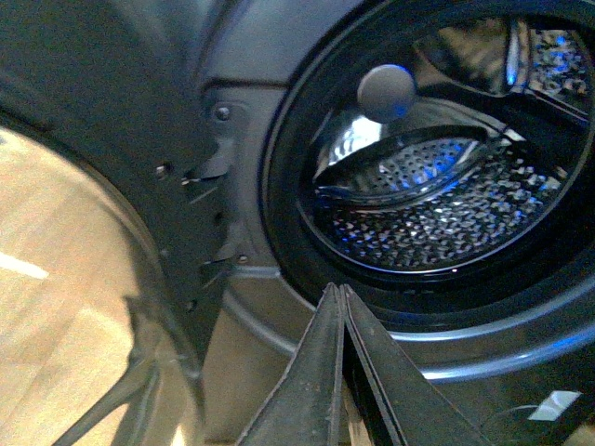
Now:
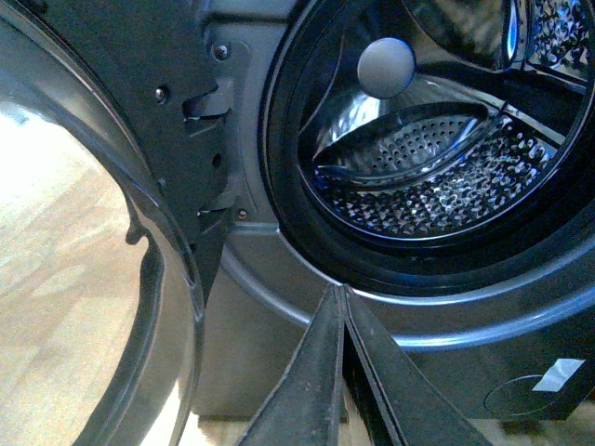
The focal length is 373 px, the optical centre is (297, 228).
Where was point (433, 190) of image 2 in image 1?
[433, 211]
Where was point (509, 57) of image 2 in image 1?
[510, 81]
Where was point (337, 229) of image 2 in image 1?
[337, 265]
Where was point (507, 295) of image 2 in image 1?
[503, 332]
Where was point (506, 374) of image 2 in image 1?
[503, 404]
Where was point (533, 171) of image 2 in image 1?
[532, 199]
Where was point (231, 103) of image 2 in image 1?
[233, 160]
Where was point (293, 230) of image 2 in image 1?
[292, 272]
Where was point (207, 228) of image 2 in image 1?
[208, 281]
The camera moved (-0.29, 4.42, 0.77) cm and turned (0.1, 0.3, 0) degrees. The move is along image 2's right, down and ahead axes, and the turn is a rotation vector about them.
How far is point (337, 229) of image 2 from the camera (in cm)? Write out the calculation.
In image 1: (337, 265)
Lens distortion: small
With the camera's turn undone = (337, 265) rotated by (-0.1, -0.3, 0) degrees = (335, 266)
Parallax in y = 266 - 229 = 37 px
Pixels from centre = 266 - 228 = 38 px
Depth = (focal length * move down - pixels from centre * move ahead) / parallax = (373 * 4.42 - 38 * 0.77) / 37 = (1648.66 - 29.26) / 37 = 1619.4 / 37 = 43.8 cm
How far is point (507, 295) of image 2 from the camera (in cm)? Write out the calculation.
In image 1: (503, 332)
Lens distortion: small
With the camera's turn undone = (503, 332) rotated by (-0.1, -0.3, 0) degrees = (501, 332)
Parallax in y = 332 - 295 = 37 px
Pixels from centre = 332 - 228 = 104 px
Depth = (focal length * move down - pixels from centre * move ahead) / parallax = (373 * 4.42 - 104 * 0.77) / 37 = (1648.66 - 80.08) / 37 = 1568.58 / 37 = 42.4 cm
